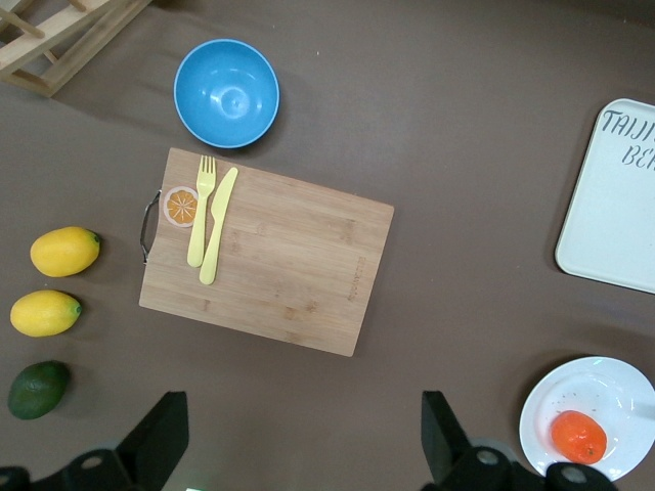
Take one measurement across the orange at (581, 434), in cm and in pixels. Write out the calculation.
Physical size ~ 7.2 cm
Edge pixels: (562, 454), (594, 421)
Size in pixels = sqrt((594 - 562)**2 + (454 - 421)**2) = 46 px
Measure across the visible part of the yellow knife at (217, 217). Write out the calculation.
Physical size ~ 16.8 cm
Edge pixels: (204, 283), (228, 170)
Size in pixels = sqrt((228 - 204)**2 + (283 - 170)**2) = 116 px
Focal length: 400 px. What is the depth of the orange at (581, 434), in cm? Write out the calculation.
Distance from the camera = focal length * physical size / size in pixels = 400 * 7.2 / 46 = 62.6 cm
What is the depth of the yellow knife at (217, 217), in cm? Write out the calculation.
Distance from the camera = focal length * physical size / size in pixels = 400 * 16.8 / 116 = 57.9 cm
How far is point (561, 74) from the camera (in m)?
0.57
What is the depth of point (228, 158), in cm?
57.1
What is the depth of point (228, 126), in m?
0.55
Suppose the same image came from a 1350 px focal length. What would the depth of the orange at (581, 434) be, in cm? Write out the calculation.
Distance from the camera = focal length * physical size / size in pixels = 1350 * 7.2 / 46 = 211.3 cm
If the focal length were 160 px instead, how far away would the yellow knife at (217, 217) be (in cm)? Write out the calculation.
Distance from the camera = focal length * physical size / size in pixels = 160 * 16.8 / 116 = 23.2 cm
